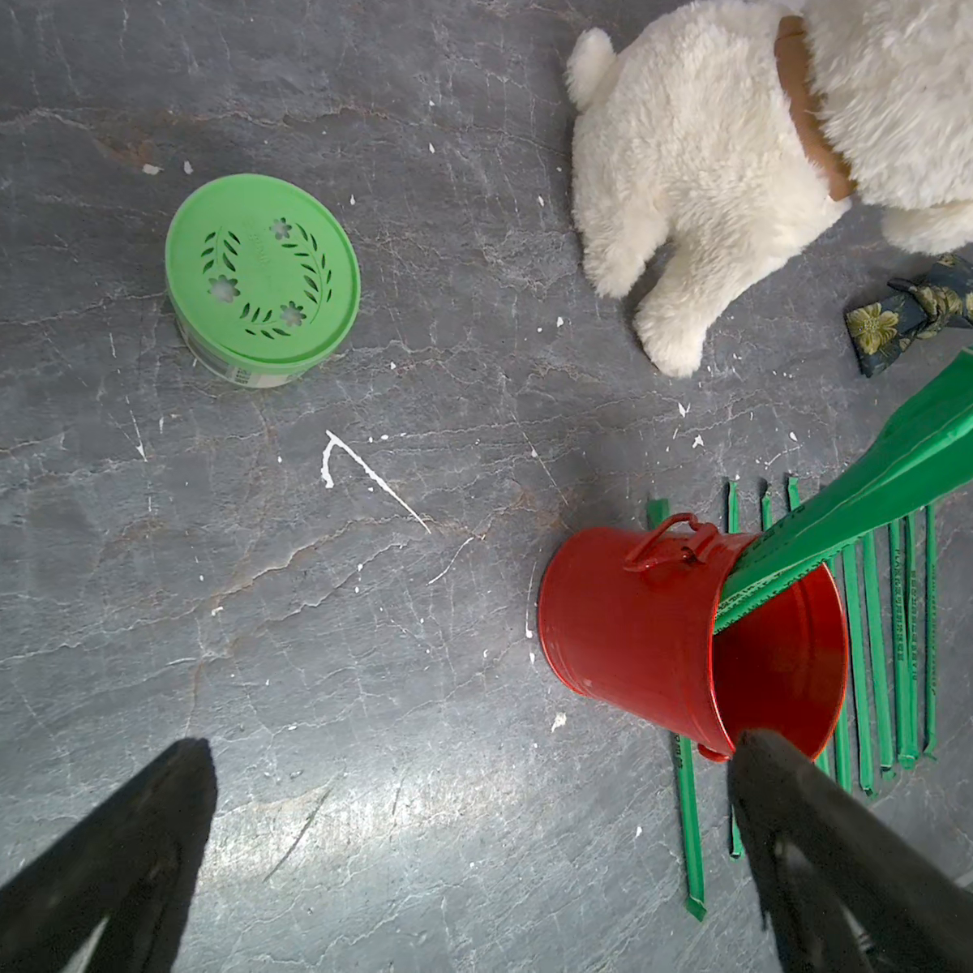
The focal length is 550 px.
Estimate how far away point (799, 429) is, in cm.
43.4
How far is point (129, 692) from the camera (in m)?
0.211
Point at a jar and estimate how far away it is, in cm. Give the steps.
Location: (263, 277)
Endpoints: (178, 324), (342, 226)
Size in the image = √((342 − 178)² + (324 − 226)²) = 191 px
True size ≈ 7.0 cm
Distance = focal length × true size / size in the image = 550 × 7.0 / 191 = 20.2 cm
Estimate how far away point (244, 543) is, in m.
0.234
